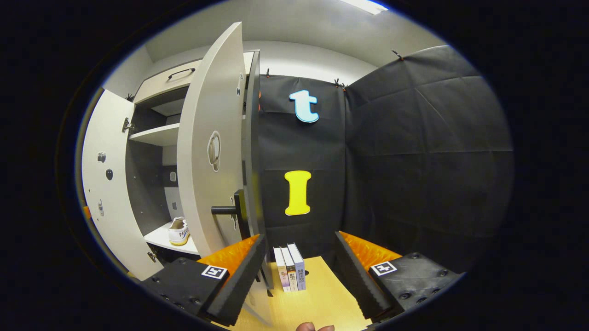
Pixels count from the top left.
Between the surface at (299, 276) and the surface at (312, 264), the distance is 14 inches.
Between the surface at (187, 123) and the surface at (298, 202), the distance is 36 inches.
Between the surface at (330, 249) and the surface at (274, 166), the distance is 35 inches.
